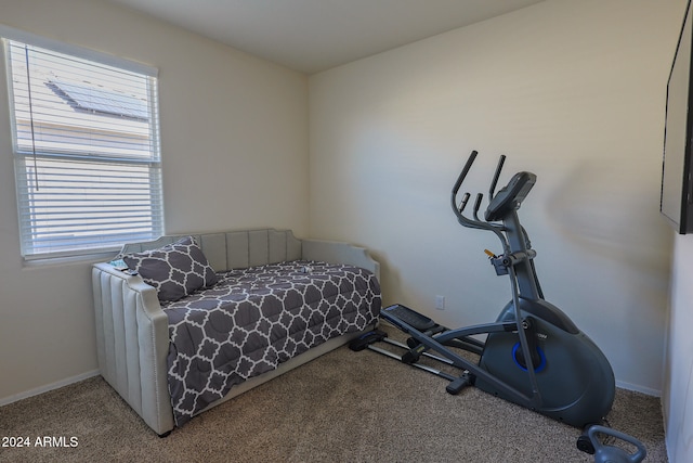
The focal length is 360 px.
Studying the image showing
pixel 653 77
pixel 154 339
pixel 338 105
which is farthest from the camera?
pixel 338 105

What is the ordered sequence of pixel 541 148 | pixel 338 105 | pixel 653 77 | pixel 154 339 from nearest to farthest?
pixel 154 339, pixel 653 77, pixel 541 148, pixel 338 105

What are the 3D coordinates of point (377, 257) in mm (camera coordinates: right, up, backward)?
(303, -255, -3500)

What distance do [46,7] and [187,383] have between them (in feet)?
7.94

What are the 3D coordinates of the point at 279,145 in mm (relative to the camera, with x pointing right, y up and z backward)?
(-694, 891, -3709)

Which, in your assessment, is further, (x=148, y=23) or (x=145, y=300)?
(x=148, y=23)

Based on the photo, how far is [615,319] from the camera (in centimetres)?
231

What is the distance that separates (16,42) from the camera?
6.91ft

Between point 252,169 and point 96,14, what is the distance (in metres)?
1.57

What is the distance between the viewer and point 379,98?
3.37 m

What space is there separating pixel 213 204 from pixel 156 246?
2.07 ft

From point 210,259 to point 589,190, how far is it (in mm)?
2897

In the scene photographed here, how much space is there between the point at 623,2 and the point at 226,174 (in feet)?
10.1

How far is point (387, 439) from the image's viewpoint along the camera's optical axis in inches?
71.6

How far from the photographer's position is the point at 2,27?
2.03 metres

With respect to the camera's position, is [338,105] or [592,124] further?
[338,105]

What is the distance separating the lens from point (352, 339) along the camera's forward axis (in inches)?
119

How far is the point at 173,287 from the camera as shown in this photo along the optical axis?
7.61 ft

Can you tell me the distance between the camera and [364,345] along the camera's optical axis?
2869mm

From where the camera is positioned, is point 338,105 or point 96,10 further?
point 338,105

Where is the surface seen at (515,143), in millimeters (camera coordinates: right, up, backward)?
(1245, 644, -2615)

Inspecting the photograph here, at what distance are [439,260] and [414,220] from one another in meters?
0.42

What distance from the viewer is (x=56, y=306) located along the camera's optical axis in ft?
7.59
